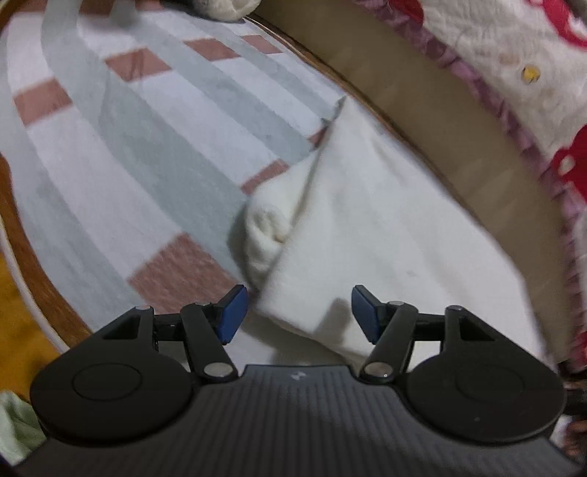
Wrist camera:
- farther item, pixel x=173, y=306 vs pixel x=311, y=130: pixel x=311, y=130
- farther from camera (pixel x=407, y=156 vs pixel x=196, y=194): pixel x=407, y=156
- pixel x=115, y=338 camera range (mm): 74
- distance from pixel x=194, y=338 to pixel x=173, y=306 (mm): 87
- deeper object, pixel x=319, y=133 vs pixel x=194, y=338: pixel x=319, y=133
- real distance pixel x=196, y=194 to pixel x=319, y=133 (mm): 203
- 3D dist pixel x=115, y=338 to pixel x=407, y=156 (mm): 507
